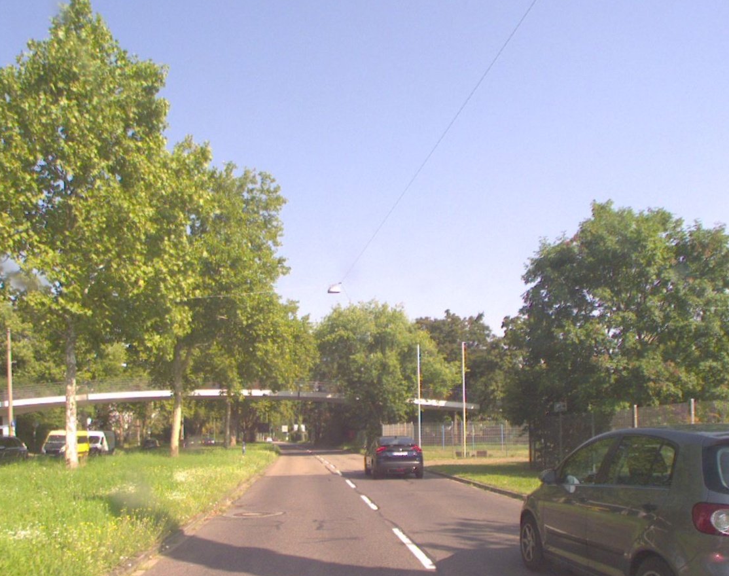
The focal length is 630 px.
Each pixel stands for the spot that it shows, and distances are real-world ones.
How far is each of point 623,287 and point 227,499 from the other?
16005 millimetres

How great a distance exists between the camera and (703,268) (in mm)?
20261

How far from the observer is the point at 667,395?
19687 millimetres

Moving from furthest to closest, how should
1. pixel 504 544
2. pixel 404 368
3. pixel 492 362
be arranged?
pixel 492 362, pixel 404 368, pixel 504 544

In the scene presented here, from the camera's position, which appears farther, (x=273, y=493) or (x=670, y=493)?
(x=273, y=493)

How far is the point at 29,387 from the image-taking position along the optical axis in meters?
60.4

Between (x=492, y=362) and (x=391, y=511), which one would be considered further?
(x=492, y=362)

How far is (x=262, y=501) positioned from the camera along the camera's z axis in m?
14.2

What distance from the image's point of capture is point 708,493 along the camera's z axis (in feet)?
13.5

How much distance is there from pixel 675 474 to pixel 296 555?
180 inches

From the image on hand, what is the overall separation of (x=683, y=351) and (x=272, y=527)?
14575 mm

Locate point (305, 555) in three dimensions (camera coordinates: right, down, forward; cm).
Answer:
(-72, 326, 742)

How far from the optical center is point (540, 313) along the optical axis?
21319 millimetres

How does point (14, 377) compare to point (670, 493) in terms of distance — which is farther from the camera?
point (14, 377)

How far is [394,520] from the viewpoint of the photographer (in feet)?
35.4

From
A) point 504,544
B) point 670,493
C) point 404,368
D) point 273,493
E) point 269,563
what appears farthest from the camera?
point 404,368

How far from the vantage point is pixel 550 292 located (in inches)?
809

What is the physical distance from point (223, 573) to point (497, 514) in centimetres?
640

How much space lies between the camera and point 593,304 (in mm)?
24104

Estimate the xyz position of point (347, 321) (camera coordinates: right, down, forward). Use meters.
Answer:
(-1.48, 2.65, 50.42)

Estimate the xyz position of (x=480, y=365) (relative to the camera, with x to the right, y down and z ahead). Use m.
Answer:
(10.76, 7.43, 61.50)

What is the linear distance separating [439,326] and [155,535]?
57.8 m

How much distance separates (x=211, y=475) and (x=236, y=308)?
14170 mm
